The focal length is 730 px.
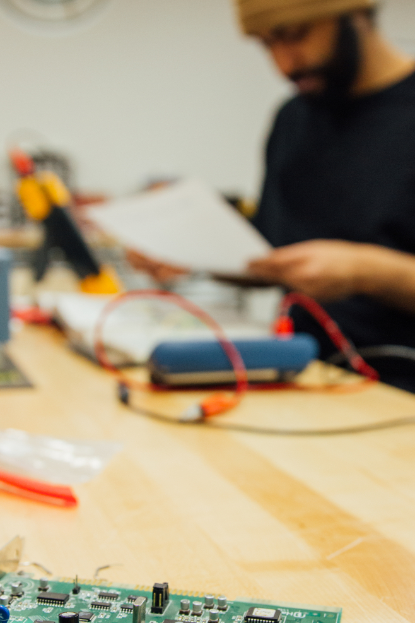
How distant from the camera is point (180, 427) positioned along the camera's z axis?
0.82 metres

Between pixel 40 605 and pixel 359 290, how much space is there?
3.15 ft

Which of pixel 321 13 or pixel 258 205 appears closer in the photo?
pixel 321 13

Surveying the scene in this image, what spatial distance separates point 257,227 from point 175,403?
0.94 m

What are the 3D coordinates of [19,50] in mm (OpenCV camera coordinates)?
(-1102, -1525, 4416)

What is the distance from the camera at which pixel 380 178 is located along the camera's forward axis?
1447 millimetres

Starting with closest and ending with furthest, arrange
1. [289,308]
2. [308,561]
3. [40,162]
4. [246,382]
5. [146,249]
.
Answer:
[308,561]
[246,382]
[146,249]
[289,308]
[40,162]

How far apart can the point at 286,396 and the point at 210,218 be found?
0.44 m

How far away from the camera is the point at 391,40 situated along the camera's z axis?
16.3ft

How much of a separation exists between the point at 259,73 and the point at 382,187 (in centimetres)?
366

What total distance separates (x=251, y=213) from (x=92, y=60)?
2.44 meters

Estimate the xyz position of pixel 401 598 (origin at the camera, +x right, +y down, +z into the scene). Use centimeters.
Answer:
(12, 18, 44)

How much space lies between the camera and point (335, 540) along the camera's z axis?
0.53 metres

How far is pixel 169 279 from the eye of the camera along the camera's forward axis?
1.55 m

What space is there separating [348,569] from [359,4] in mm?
1194

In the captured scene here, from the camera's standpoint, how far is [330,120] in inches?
62.2

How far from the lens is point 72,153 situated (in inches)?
179

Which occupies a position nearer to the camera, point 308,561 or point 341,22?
point 308,561

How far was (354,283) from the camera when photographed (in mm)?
1242

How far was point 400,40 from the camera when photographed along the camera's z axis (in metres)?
5.10

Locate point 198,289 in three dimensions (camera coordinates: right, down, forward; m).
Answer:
(-0.05, -0.12, 4.17)

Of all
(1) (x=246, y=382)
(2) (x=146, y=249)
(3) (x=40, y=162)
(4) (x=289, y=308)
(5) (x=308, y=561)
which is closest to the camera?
(5) (x=308, y=561)

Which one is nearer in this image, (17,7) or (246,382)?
(246,382)
